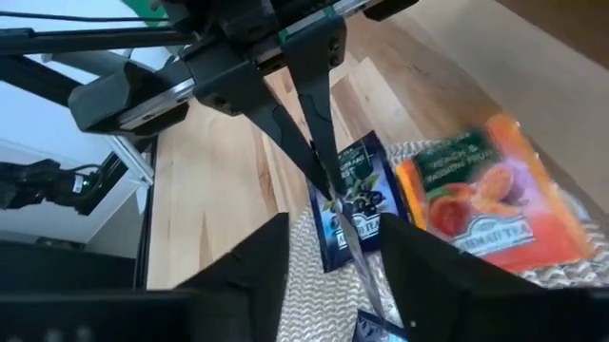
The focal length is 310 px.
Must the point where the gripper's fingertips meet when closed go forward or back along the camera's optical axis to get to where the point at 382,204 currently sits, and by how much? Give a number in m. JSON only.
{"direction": "forward", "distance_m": 0.079}

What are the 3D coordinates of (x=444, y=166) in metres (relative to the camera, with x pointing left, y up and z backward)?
(-0.075, 0.003, -0.170)

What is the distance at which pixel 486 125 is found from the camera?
0.163 meters

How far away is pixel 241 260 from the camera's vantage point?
0.069 metres

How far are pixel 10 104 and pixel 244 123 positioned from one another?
2859mm

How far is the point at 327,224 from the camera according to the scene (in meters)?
0.212

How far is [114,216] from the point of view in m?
3.146

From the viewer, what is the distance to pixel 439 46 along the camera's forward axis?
21.8cm

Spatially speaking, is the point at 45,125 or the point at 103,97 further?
the point at 45,125

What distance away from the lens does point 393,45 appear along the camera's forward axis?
248 millimetres

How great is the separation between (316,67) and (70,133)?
3.078m

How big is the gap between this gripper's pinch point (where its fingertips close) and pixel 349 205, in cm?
9.4

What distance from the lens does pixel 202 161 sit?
1.303 feet

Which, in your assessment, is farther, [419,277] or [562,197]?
[562,197]

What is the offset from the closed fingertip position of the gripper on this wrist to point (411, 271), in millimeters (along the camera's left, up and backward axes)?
(-16, -7, 30)

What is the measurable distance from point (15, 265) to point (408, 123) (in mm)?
1964

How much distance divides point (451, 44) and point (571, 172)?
0.115 meters

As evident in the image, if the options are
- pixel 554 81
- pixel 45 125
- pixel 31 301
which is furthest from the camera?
pixel 45 125

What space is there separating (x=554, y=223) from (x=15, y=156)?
10.693 feet

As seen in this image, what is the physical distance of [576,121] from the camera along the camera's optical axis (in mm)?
149

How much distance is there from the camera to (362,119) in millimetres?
242

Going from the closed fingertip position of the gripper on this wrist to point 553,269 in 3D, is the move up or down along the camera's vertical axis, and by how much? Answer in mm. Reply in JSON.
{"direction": "down", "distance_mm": 23}

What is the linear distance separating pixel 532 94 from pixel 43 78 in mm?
554

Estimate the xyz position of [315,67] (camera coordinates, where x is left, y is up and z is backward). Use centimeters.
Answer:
(-0.3, 4.6, -13.8)

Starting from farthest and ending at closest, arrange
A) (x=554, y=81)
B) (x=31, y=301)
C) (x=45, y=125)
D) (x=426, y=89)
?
(x=45, y=125), (x=426, y=89), (x=554, y=81), (x=31, y=301)

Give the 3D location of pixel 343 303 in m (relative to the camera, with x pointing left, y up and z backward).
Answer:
(-0.021, -0.081, -0.189)
